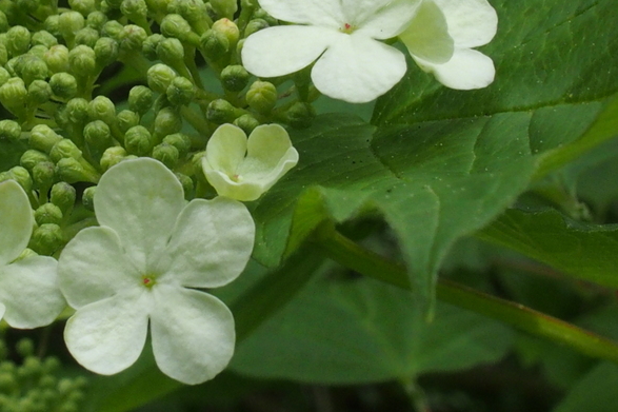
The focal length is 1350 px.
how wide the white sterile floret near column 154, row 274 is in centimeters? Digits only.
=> 1.7
